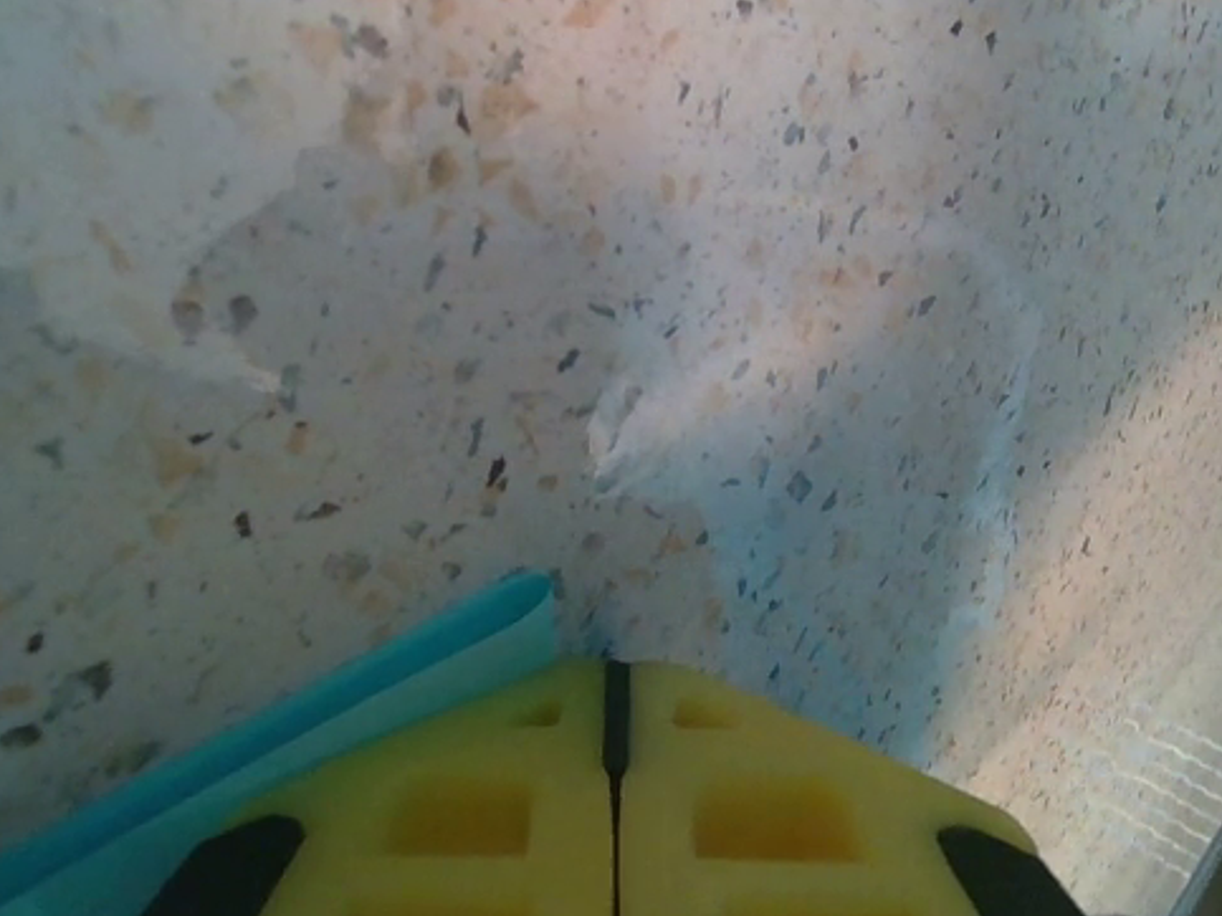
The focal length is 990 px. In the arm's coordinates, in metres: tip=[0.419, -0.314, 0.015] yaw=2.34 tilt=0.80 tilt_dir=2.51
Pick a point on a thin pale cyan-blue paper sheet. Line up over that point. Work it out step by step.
Thin pale cyan-blue paper sheet: at (56, 897)
Going straight down, the gripper lands at: (597, 698)
Offset right in the picture ≈ -0.047 m
Offset up in the picture ≈ 0.013 m (as if seen from straight overhead; perspective puts the point's pixel below the landing spot)
Picture right, in the arm's axes = (cos(yaw), sin(yaw)) = (cos(2.34), sin(2.34)) = (-0.696, 0.718)
Picture up, in the arm's axes = (-sin(yaw), cos(yaw)) = (-0.718, -0.696)
Move = offset right × picture right + offset up × picture up = -0.047 × (-0.696, 0.718) + 0.013 × (-0.718, -0.696) = (0.023, -0.043) m
Target = tip + move = (0.419, -0.314) + (0.023, -0.043) = (0.442, -0.357) m
Length of the move = √(0.023² + (-0.043)²) = 0.049 m
Lined up to begin with (within 0.02 m)? 0.049 ≥ 0.02, so no
